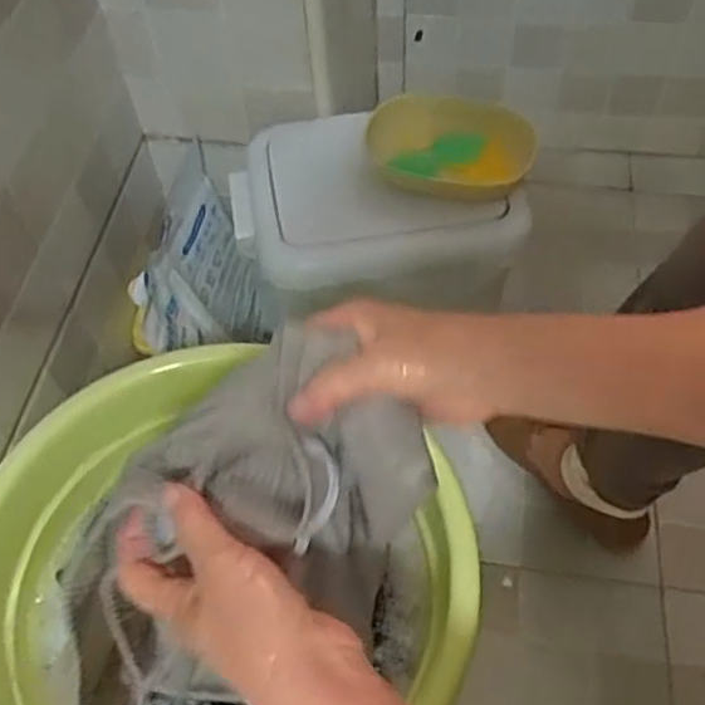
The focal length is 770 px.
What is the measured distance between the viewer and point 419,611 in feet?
1.902

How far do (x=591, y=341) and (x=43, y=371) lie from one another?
1.564 feet

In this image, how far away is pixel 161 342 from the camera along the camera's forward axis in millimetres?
705

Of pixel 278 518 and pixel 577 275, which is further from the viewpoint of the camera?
pixel 577 275

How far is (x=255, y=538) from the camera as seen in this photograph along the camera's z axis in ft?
1.253

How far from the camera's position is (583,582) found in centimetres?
83.6

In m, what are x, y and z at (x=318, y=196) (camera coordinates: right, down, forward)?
(-0.031, -0.142, 0.701)

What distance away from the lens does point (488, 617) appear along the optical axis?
80.5 centimetres

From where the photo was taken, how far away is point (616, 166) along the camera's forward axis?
4.039ft

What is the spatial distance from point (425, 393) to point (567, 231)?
2.475 ft

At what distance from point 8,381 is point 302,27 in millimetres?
392

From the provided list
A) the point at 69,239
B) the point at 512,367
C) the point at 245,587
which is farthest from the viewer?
the point at 69,239

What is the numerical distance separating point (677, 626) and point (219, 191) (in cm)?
68.0

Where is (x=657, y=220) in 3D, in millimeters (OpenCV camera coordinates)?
(429, -185, 1079)

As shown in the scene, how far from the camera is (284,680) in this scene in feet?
1.027

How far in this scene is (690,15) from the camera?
101.9 centimetres

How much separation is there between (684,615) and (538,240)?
0.513 meters

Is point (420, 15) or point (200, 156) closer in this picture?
point (200, 156)

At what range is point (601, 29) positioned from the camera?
1.047 meters

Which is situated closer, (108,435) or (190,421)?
(190,421)

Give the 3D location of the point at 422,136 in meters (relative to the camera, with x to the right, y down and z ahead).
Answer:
(0.063, -0.194, 0.691)

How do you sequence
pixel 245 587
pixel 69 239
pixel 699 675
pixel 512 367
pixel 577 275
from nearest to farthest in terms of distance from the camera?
pixel 245 587
pixel 512 367
pixel 69 239
pixel 699 675
pixel 577 275

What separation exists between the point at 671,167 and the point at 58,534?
105.7 centimetres
